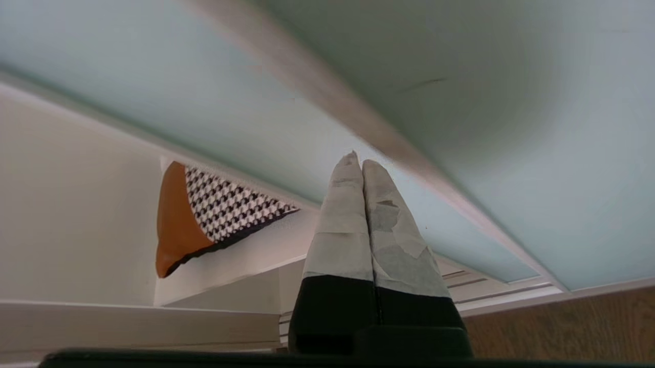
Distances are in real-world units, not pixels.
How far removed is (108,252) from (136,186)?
0.642 feet

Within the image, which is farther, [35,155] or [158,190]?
[158,190]

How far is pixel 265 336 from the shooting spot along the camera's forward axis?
1107 mm

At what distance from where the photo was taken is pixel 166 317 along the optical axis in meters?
0.863

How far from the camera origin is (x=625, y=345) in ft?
2.244

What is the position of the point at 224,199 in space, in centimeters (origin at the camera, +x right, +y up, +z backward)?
(-19.0, -2.4, -59.2)

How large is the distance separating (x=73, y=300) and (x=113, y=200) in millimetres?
249

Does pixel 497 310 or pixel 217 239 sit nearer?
pixel 217 239

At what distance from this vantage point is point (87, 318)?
726 mm

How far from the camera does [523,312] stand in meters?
0.808

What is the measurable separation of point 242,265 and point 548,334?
72.1 centimetres

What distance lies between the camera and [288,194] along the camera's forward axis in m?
0.236

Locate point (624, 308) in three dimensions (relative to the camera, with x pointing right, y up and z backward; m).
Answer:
(0.631, -0.263, -0.701)

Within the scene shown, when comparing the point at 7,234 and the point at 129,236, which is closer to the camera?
the point at 7,234

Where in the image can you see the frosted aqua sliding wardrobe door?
(460,102)

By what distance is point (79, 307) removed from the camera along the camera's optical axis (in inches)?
28.36

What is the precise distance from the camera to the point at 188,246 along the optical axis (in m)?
0.670

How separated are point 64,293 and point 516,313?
41.08 inches
